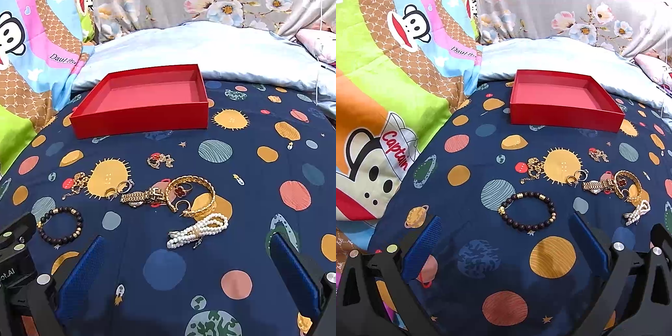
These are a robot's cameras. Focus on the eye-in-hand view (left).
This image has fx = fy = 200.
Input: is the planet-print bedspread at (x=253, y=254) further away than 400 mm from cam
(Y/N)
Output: N.
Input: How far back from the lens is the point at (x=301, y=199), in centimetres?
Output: 21 cm from the camera.
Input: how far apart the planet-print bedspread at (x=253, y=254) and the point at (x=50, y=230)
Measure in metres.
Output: I'd say 0.24 m.
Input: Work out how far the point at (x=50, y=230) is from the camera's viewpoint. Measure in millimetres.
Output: Roughly 219 mm.
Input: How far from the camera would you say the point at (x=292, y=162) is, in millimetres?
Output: 262 mm from the camera.
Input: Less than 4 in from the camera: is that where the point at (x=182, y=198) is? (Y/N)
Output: N.
